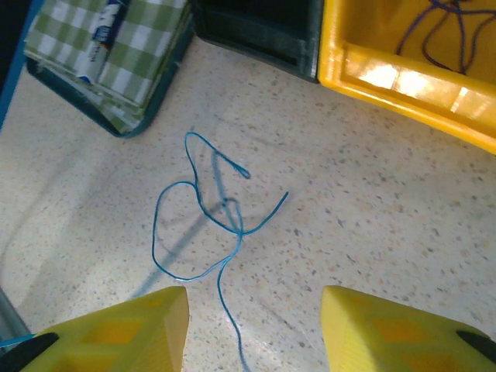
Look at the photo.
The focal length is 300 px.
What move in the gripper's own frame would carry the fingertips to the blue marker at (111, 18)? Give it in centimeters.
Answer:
left 15.4 centimeters / up 9.4 centimeters / forward 30.9 centimeters
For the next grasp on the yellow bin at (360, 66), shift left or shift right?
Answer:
right
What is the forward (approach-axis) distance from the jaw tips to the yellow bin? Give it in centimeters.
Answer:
about 10.7 centimeters
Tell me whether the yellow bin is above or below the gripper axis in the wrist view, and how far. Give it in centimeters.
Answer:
up 6.0 centimeters
